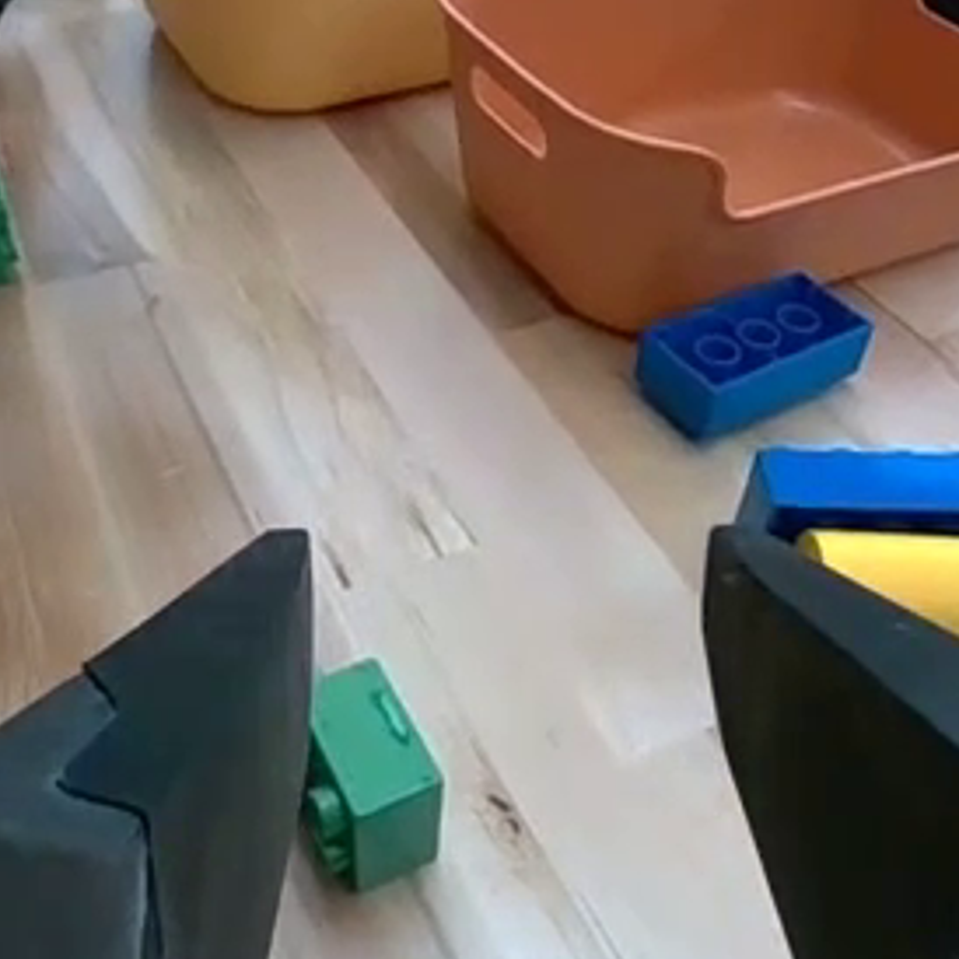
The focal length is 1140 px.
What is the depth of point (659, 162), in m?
0.31
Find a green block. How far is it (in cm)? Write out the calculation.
Pixel: (372, 775)
Edge pixels: (366, 891), (382, 668)
Size in pixels = √((382 − 366)² + (891 − 668)²) = 224 px
Actual size ≈ 4.4 cm
Depth = focal length × actual size ÷ size in pixels = 1140 × 4.4 ÷ 224 = 22.4 cm
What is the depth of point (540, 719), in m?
0.26
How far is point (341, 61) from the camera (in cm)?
45.6
